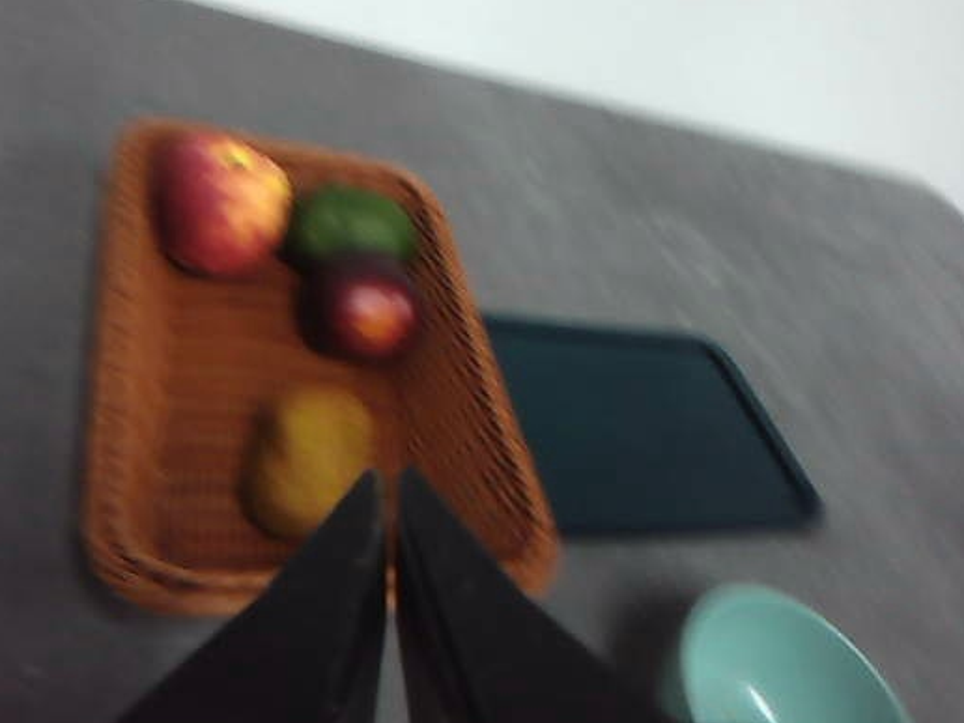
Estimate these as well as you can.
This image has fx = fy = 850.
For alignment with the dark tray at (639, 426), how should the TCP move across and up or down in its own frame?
To center the dark tray at (639, 426) on the tool axis, the gripper moves 15.7 centimeters right and 19.9 centimeters down.
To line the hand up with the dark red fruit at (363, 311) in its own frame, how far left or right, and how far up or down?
The gripper should go 1.6 centimeters left and 9.2 centimeters down.
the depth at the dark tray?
I'd say 54.0 centimeters.
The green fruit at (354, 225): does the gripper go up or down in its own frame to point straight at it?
In the end effector's frame, pointing straight at the green fruit at (354, 225) requires the gripper to move down.
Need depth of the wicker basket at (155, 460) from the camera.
I'd say 38.0 centimeters.
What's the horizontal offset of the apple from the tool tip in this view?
8.7 centimeters left to line up with the apple.
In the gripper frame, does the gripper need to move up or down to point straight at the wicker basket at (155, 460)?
To aim directly at the wicker basket at (155, 460), the end effector must shift, in its own frame, down.
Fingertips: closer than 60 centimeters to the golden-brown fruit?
yep
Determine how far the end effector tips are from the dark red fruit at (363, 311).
31.4 centimeters away.
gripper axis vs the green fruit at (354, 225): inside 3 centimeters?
nope
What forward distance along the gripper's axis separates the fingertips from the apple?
32.1 centimeters.
